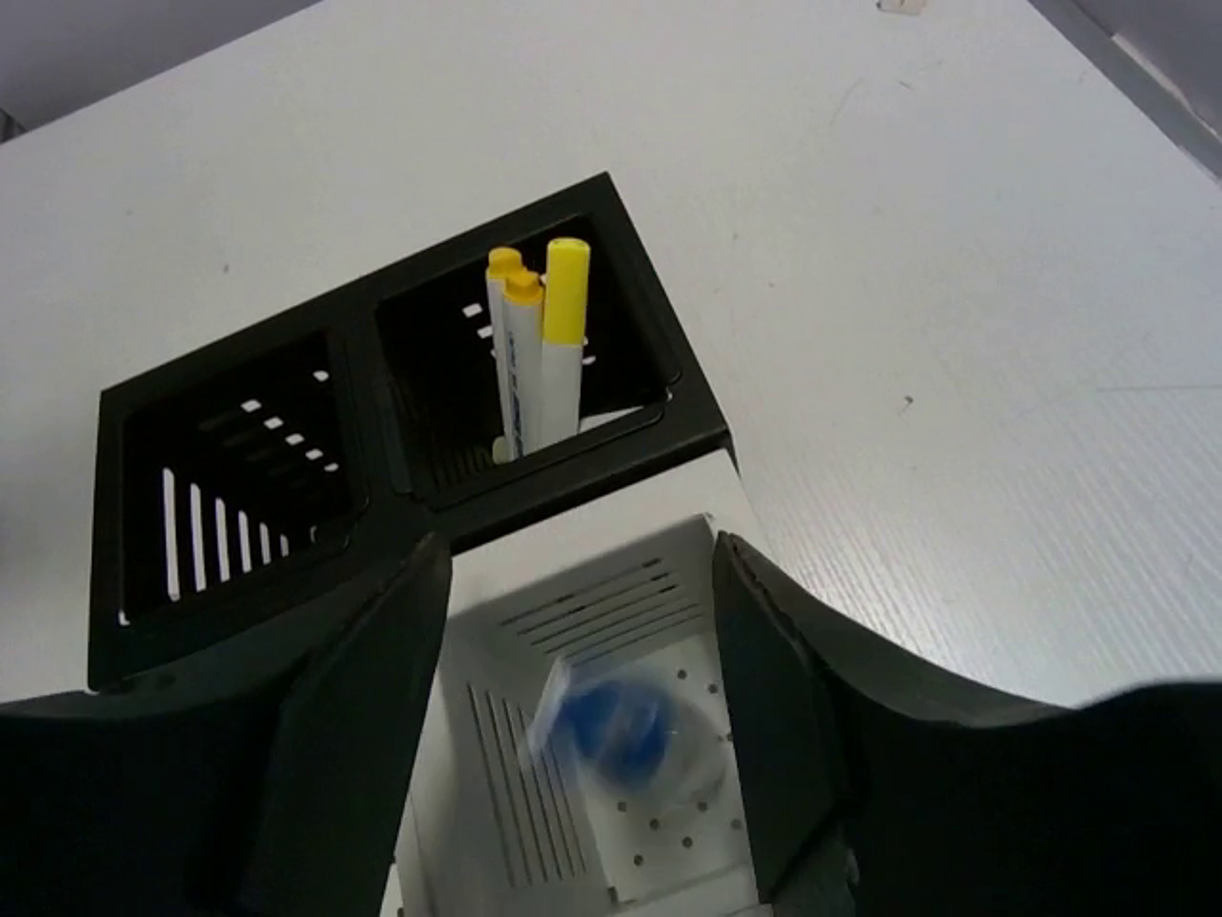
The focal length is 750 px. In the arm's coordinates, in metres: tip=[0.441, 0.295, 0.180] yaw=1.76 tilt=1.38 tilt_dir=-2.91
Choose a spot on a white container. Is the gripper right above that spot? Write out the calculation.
White container: at (604, 583)
Where the gripper would land: (677, 692)
Error right in the picture: about -0.005 m
Error up in the picture: about 0.010 m
Picture right, in the arm's axes = (cos(yaw), sin(yaw)) = (cos(1.76), sin(1.76)) = (-0.188, 0.982)
Picture up, in the arm's axes = (-sin(yaw), cos(yaw)) = (-0.982, -0.188)
Move = error right * picture right + error up * picture up = -0.005 * (-0.188, 0.982) + 0.010 * (-0.982, -0.188) = (-0.009, -0.007) m
Target = tip + move = (0.441, 0.295) + (-0.009, -0.007) = (0.432, 0.288) m
Length of the move = sqrt((-0.009)^2 + (-0.007)^2) = 0.011 m
Lined up (within 0.02 m)? 0.011 < 0.02, so yes
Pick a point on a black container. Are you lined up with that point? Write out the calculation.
Black container: at (287, 457)
Where the gripper would land: (677, 692)
Error right in the picture: about -0.141 m
Error up in the picture: about 0.084 m
Picture right, in the arm's axes = (cos(yaw), sin(yaw)) = (cos(1.76), sin(1.76)) = (-0.188, 0.982)
Picture up, in the arm's axes = (-sin(yaw), cos(yaw)) = (-0.982, -0.188)
Move = error right * picture right + error up * picture up = -0.141 * (-0.188, 0.982) + 0.084 * (-0.982, -0.188) = (-0.056, -0.154) m
Target = tip + move = (0.441, 0.295) + (-0.056, -0.154) = (0.385, 0.141) m
Length of the move = sqrt((-0.056)^2 + (-0.154)^2) = 0.164 m
Lined up (within 0.02 m)? 0.164 >= 0.02, so no
